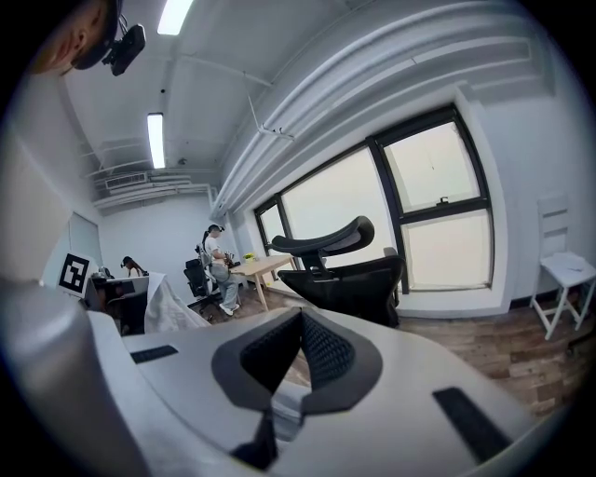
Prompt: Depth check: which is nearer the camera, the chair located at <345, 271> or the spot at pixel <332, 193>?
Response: The chair located at <345, 271>.

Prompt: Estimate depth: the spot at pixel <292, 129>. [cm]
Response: 112 centimeters.

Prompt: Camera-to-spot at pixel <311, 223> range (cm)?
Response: 204 centimeters.

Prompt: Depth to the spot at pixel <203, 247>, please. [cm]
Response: 199 centimeters.

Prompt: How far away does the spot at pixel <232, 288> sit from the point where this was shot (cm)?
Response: 209 centimeters.

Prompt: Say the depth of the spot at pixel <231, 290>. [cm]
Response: 207 centimeters.

